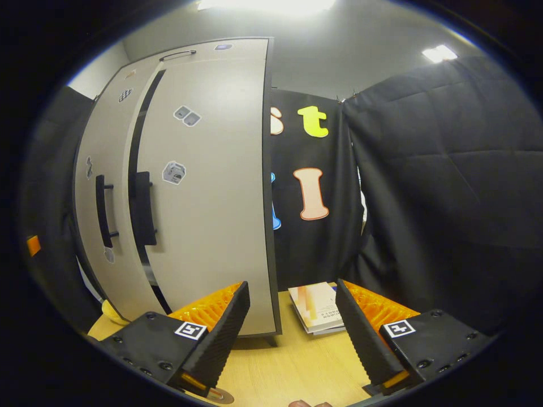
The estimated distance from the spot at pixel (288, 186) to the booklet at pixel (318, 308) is sixty-five centimetres.
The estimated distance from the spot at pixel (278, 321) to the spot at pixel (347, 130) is one hundred nineteen centimetres.
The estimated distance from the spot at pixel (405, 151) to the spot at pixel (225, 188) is seventy-eight centimetres.
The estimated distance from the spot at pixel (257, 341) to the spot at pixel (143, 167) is sixty-eight centimetres.
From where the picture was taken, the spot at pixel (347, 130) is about one hundred one centimetres away.
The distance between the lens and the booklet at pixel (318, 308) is fifty-one centimetres.
